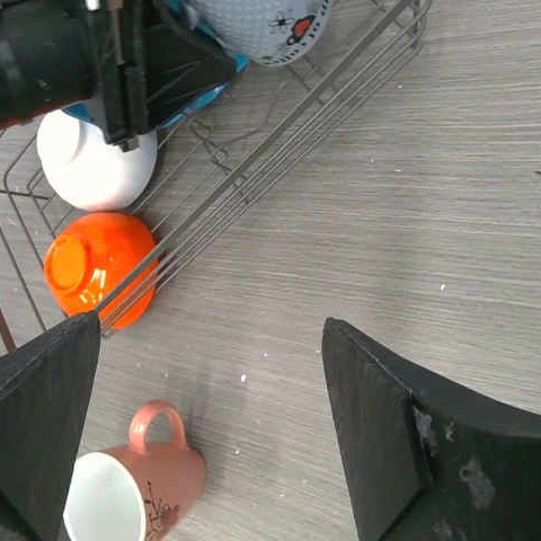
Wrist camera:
Prompt: If the pink mug slid a bit rightward in the camera's view, would the room between it and the gripper become larger or smaller?
A. smaller
B. larger
Response: A. smaller

Prompt: If you push the pink mug sideways from its left side, as seen from the camera, does it move toward the gripper or away from the gripper?
A. toward the gripper
B. away from the gripper
Response: A. toward the gripper

Prompt: The orange bowl at (103,245) would vanish from the frame earliest under a pan in which direction, left or right?
A. right
B. left
Response: A. right

